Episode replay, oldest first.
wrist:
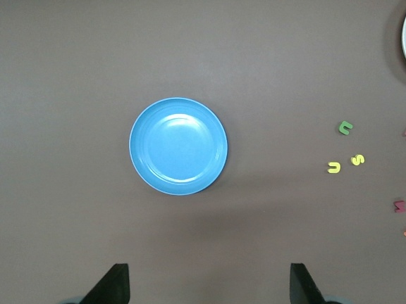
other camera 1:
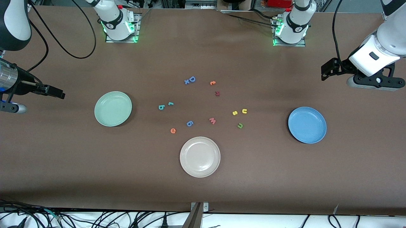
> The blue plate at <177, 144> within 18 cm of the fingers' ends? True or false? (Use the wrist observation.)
False
